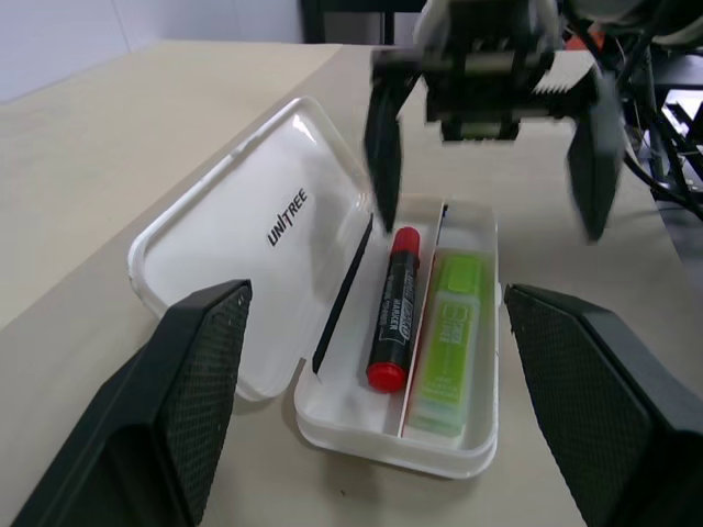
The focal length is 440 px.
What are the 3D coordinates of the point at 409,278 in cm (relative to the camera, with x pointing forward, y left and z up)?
(24.7, -3.5, -0.7)

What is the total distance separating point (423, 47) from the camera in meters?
0.19

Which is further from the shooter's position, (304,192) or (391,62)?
(304,192)

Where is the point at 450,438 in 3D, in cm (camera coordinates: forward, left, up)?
(18.2, -4.3, -7.3)

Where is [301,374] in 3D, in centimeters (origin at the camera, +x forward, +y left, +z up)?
(20.4, 2.2, -5.2)

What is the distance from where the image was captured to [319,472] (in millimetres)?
175

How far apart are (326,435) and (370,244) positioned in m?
0.14

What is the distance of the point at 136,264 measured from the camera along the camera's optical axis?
0.512 feet

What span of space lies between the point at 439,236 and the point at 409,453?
0.16 m

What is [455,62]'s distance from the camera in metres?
0.19

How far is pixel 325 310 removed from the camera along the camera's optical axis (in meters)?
0.24

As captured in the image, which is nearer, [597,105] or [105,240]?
[597,105]

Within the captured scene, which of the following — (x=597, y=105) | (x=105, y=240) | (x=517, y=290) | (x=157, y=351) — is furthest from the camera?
(x=105, y=240)

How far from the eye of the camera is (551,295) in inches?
3.38

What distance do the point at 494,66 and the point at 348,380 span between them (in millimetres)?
158

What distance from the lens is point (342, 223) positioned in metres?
0.30

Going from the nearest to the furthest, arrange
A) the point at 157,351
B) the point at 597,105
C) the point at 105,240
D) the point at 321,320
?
the point at 157,351 → the point at 597,105 → the point at 321,320 → the point at 105,240

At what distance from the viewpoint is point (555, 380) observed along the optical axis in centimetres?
7.9

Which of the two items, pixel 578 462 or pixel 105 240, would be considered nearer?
pixel 578 462

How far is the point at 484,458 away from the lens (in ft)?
0.54

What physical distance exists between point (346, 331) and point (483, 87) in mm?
137

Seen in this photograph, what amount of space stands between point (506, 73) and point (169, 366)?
183 millimetres

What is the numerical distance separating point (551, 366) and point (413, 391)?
0.406ft
